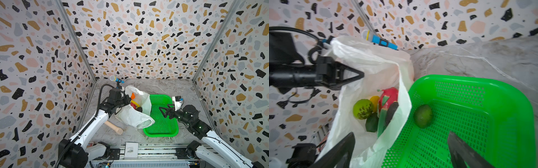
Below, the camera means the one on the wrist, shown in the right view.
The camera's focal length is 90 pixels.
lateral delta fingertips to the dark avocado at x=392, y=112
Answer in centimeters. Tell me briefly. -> 2.8cm left, more or less.
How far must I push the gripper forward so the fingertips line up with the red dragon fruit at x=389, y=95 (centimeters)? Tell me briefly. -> Looks like 24.9cm.
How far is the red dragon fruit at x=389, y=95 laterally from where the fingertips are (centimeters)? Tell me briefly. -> Roughly 4.2cm left.
